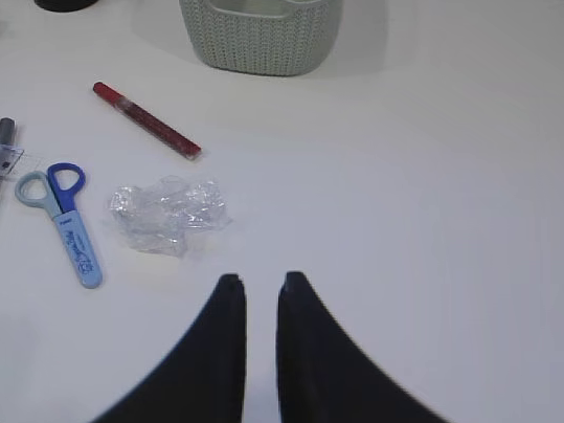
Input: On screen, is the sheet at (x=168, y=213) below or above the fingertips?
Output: above
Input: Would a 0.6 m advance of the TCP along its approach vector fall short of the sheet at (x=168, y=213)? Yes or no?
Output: no
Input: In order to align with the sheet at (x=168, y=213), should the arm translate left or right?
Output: left
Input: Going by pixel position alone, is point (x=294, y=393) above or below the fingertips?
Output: below
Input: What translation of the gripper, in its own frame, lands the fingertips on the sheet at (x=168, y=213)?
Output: 0.068 m to the left, then 0.122 m down, then 0.267 m forward
